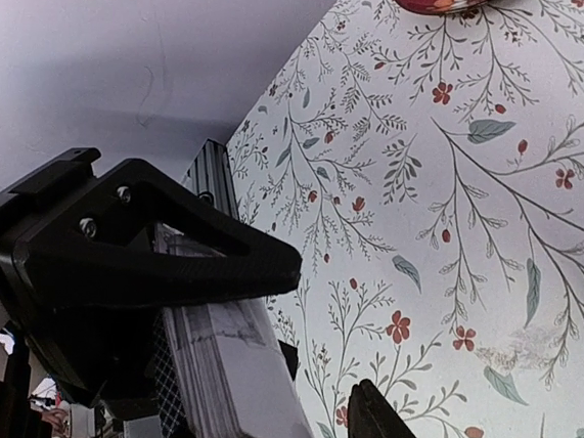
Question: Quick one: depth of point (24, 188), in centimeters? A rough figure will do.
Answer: ~9 cm

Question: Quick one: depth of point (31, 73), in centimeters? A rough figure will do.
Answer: ~38 cm

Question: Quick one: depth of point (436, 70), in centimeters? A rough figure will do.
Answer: ~23 cm

